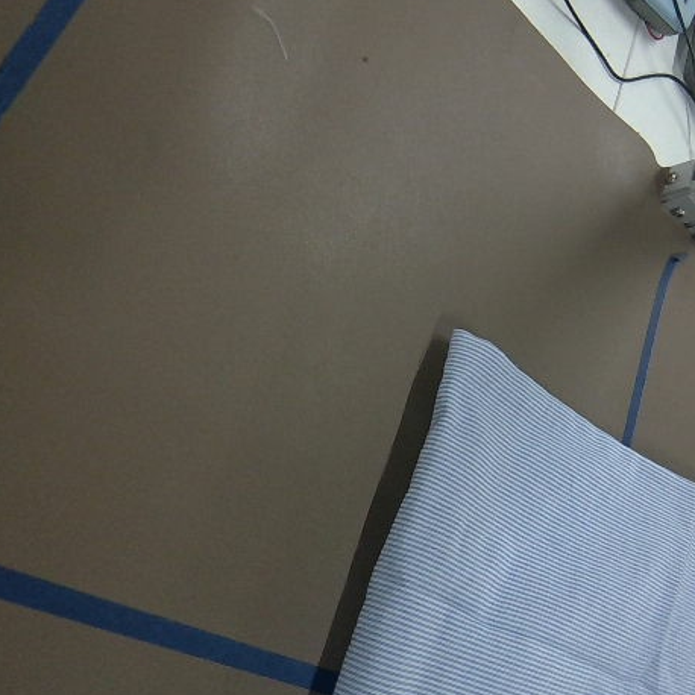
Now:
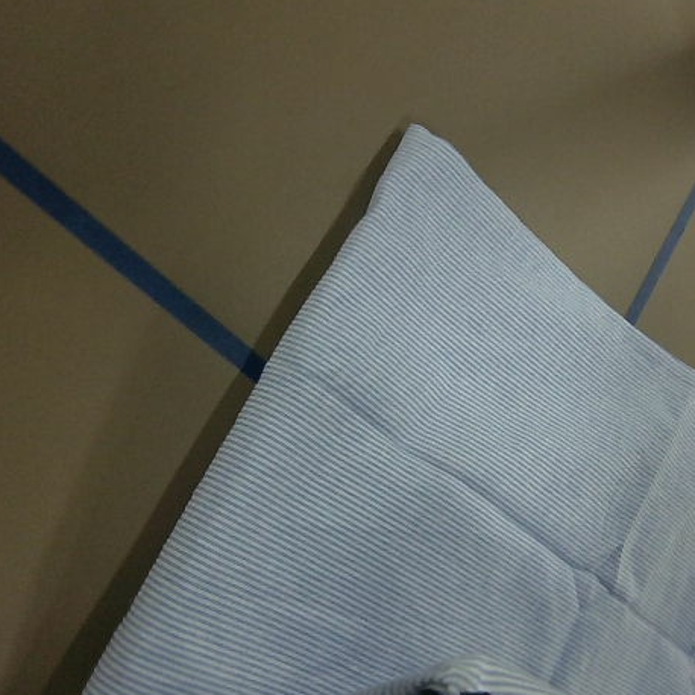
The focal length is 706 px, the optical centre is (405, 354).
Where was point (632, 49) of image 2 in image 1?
[576, 233]
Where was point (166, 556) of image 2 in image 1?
out of view
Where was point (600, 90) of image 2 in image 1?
[558, 284]
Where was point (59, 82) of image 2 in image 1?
[115, 507]
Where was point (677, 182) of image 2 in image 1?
[632, 337]
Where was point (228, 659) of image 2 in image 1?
out of view
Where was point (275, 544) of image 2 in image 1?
out of view
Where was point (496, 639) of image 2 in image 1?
out of view
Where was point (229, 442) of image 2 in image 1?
out of view
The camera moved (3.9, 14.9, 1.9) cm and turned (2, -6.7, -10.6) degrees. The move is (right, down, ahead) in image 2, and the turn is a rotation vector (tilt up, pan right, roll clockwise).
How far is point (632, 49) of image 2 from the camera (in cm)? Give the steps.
Match in image 1: (576, 233)
Lens distortion: small
With the camera's turn undone = (576, 233) rotated by (-2, 6.7, 10.6) degrees = (683, 296)
Shift in y = 296 - 49 = 247 px
Pixels from centre = 296 - 354 = -58 px
Depth = (focal length × move down - pixels from centre × move ahead) / shift = (706 × 14.9 - (-58) × 1.9) / 247 = (10519.4 - (-110.2)) / 247 = 10629.6 / 247 = 43.0 cm
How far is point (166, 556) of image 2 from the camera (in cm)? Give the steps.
Match in image 1: out of view, so can't triangulate
Estimated depth ≈ 27.4 cm
